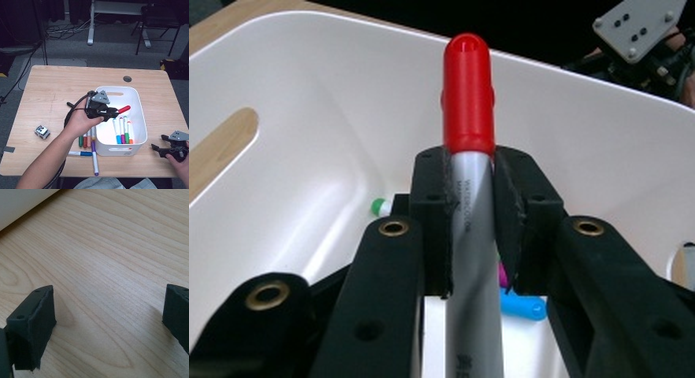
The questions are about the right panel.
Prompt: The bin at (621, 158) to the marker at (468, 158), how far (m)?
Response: 0.125 meters

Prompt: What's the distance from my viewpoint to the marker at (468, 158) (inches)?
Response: 4.3 inches

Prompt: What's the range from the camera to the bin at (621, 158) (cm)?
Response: 19.2 centimeters

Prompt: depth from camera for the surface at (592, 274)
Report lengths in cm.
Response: 6.2 centimeters

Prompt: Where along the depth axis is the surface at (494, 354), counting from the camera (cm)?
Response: 9.2 centimeters

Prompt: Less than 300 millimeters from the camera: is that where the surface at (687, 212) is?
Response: yes

